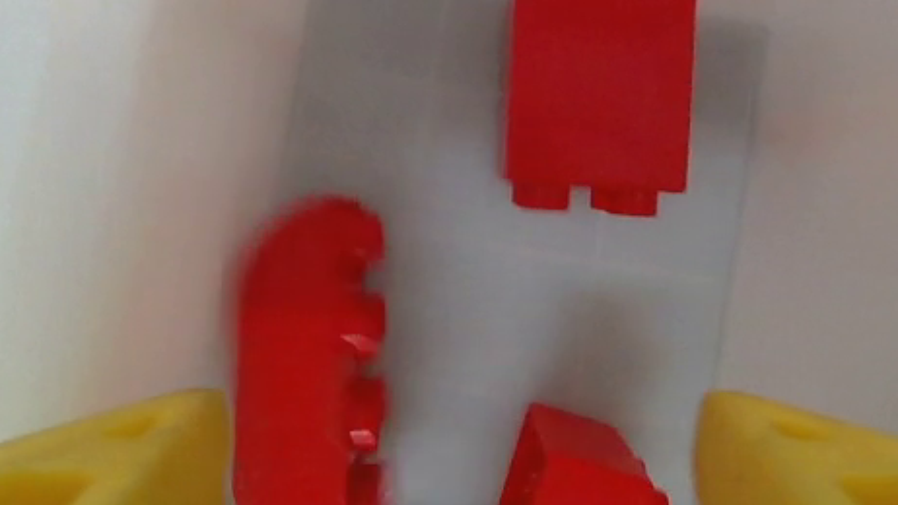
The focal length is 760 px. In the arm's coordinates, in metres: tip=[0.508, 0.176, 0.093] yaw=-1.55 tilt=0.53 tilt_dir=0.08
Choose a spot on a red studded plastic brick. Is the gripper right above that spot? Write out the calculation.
Red studded plastic brick: at (310, 410)
Where the gripper would land: (476, 332)
Error right in the image: about -0.027 m
Error up in the image: about -0.007 m
Image right, in the arm's axes = (cos(yaw), sin(yaw)) = (cos(-1.55), sin(-1.55)) = (0.021, -1.000)
Image up, in the arm's axes = (-sin(yaw), cos(yaw)) = (1.000, 0.021)
Move = error right * image right + error up * image up = -0.027 * (0.021, -1.000) + (-0.007) * (1.000, 0.021) = (-0.008, 0.027) m
Target = tip + move = (0.508, 0.176) + (-0.008, 0.027) = (0.500, 0.203) m
Distance to move = sqrt((-0.008)^2 + 0.027^2) = 0.028 m
Lined up (within 0.02 m)? 0.028 >= 0.02, so no
